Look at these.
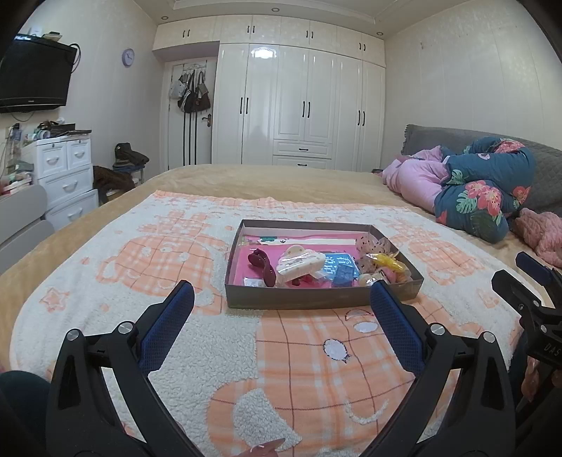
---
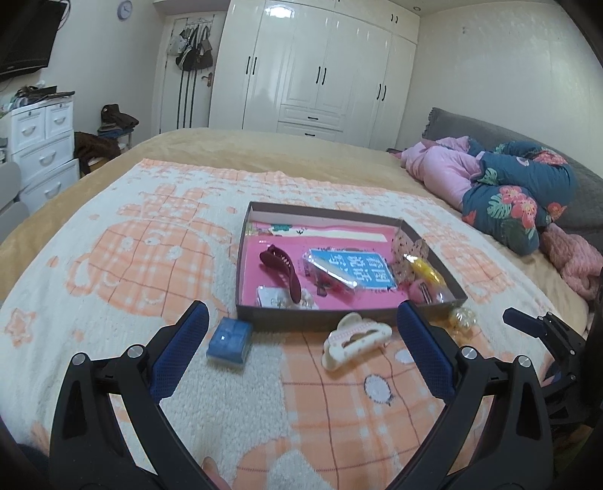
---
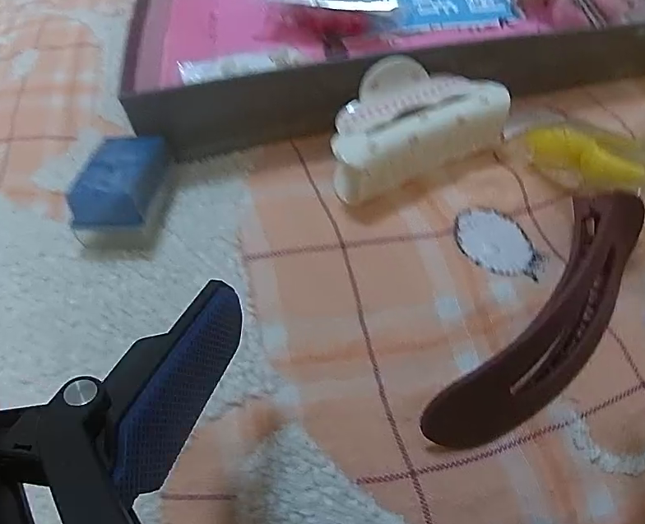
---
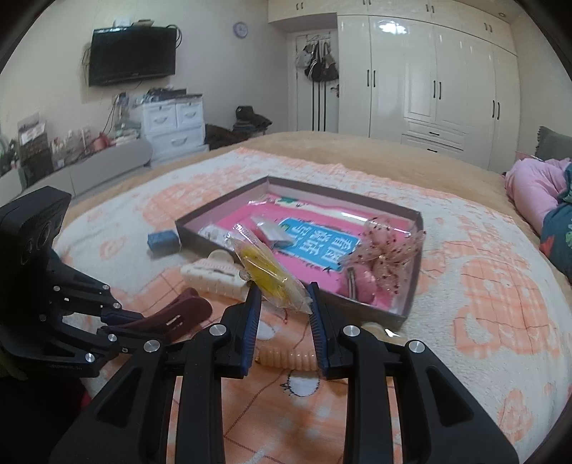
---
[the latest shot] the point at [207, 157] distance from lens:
0.77 m
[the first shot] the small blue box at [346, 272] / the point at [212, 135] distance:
2.70 m
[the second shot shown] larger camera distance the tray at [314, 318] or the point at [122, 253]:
The point at [122, 253]
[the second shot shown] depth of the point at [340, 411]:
0.15 m
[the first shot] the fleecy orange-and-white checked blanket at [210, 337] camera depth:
0.21 m
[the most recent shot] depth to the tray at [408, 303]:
0.17 m
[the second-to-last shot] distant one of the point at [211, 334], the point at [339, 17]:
The point at [339, 17]
